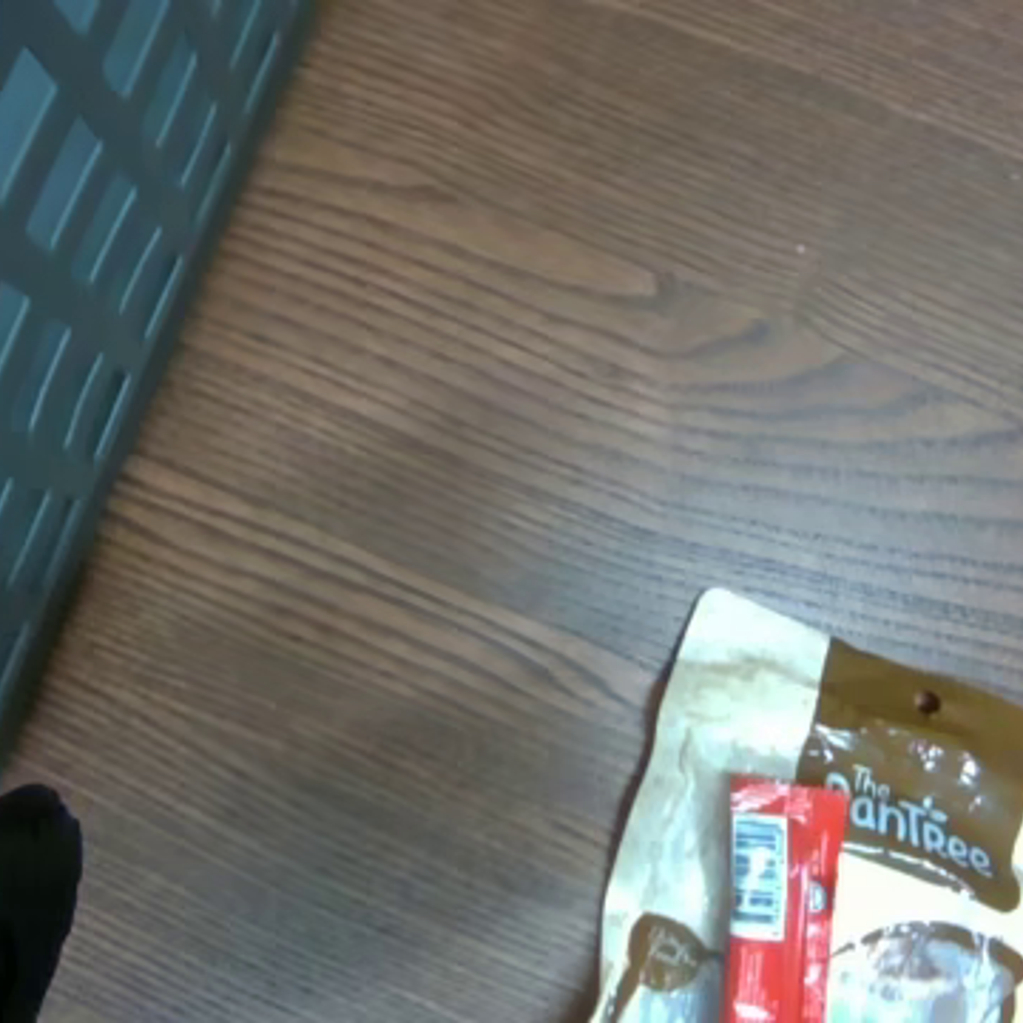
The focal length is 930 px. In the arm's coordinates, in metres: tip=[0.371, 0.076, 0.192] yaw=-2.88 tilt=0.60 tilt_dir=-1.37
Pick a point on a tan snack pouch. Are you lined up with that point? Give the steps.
Tan snack pouch: pixel (791, 708)
Where the gripper would land if lowered straight down: (521, 712)
Error right in the image ≈ 0.083 m
Error up in the image ≈ 0.003 m
Image right, in the arm's axes = (cos(yaw), sin(yaw)) = (cos(-2.88), sin(-2.88)) = (-0.966, -0.259)
Image up, in the arm's axes = (-sin(yaw), cos(yaw)) = (0.259, -0.966)
Move = error right × image right + error up × image up = 0.083 × (-0.966, -0.259) + 0.003 × (0.259, -0.966) = (-0.079, -0.024) m
Goal = tip + move = (0.371, 0.076) + (-0.079, -0.024) = (0.292, 0.052) m
Length of the move = √((-0.079)² + (-0.024)²) = 0.083 m
Lined up (within 0.02 m)? 0.083 ≥ 0.02, so no
